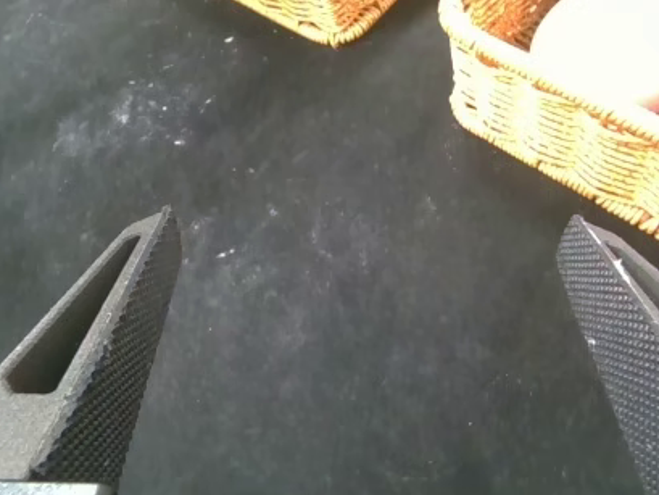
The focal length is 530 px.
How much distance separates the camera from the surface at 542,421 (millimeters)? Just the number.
214
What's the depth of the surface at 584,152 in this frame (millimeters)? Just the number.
232
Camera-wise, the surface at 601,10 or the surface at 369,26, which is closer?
surface at 601,10
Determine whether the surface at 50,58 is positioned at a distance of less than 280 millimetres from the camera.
no
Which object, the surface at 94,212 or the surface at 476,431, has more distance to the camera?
surface at 94,212
